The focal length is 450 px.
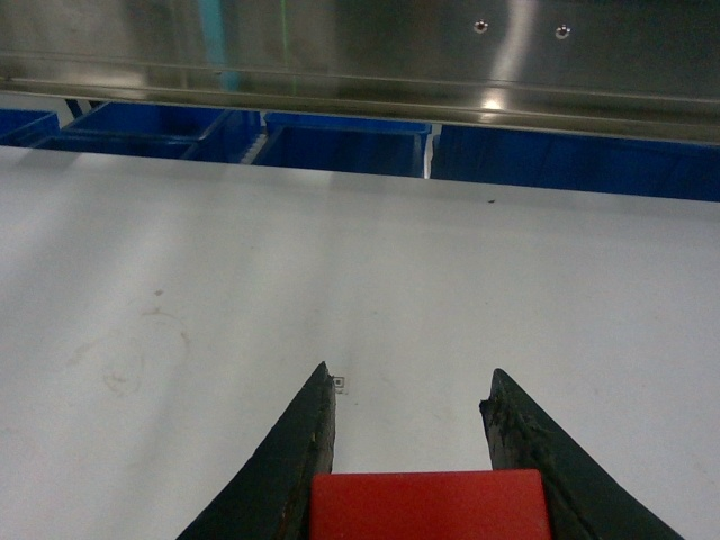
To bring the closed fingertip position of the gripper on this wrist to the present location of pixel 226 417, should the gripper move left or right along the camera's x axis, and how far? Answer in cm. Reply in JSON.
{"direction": "left", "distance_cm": 9.8}

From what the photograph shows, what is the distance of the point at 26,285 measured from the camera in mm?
354

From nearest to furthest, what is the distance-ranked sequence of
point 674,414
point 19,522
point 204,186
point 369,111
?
point 19,522, point 674,414, point 369,111, point 204,186

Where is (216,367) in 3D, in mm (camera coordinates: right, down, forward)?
(-104, 59, 306)

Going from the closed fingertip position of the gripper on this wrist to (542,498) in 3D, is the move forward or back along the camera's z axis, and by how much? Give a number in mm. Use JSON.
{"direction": "back", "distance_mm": 29}

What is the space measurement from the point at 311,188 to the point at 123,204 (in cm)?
17.7

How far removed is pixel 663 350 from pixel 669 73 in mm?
198

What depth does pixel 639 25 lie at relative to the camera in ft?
0.977

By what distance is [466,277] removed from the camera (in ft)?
1.201

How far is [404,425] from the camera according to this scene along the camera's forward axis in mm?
281

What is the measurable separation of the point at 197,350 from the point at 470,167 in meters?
0.563

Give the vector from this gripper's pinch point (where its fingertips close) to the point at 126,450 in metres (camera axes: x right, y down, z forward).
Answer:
(-0.154, 0.078, 0.167)

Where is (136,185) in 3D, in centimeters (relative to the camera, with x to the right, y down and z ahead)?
(-22.9, -9.5, 44.1)

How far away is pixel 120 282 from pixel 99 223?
8.6cm

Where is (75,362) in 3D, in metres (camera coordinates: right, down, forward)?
(-0.201, 0.056, 0.307)

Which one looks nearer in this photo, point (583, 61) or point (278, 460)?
point (278, 460)

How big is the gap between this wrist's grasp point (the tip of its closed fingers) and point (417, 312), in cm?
24.2

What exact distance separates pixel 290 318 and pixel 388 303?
7.5 cm

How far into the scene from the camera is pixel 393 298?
35.0 cm

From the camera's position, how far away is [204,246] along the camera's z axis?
1.262 ft

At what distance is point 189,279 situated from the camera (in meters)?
0.360

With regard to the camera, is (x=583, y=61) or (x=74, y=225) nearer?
(x=583, y=61)

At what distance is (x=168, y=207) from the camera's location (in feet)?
1.377

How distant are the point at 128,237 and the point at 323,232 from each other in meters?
0.170

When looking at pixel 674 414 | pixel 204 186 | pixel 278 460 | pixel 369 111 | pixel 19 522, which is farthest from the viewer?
pixel 204 186

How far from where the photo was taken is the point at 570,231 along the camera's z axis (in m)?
0.408
